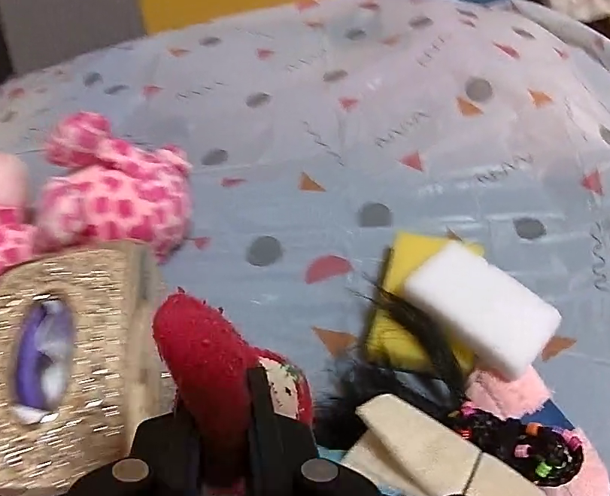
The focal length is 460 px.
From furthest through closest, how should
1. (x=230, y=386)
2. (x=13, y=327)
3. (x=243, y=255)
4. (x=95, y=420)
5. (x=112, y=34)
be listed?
1. (x=112, y=34)
2. (x=243, y=255)
3. (x=13, y=327)
4. (x=95, y=420)
5. (x=230, y=386)

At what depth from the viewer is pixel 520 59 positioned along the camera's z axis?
48.4cm

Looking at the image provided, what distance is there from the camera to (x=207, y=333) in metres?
0.096

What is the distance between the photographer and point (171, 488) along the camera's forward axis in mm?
72

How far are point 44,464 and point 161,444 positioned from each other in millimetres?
139

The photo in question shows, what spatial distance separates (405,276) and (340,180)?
5.95 inches

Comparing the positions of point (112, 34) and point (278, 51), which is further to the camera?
point (112, 34)

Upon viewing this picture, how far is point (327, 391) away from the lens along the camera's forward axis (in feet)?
0.987

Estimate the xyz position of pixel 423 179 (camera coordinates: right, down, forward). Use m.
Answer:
(0.111, -0.063, 0.419)

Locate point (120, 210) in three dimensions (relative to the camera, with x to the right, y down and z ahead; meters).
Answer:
(-0.139, -0.029, 0.330)

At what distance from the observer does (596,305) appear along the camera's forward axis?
314mm

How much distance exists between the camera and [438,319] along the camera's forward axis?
0.908 ft

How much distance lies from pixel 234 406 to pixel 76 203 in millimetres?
224

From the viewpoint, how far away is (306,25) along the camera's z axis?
65.8 centimetres

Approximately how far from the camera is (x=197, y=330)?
0.096m

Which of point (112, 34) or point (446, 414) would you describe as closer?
point (446, 414)

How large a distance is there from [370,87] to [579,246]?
0.292m

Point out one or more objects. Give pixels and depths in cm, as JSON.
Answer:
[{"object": "red fuzzy plush toy", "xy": [210, 356], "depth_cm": 9.4}, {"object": "embossed silver tissue box", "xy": [53, 371], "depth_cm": 20.6}]
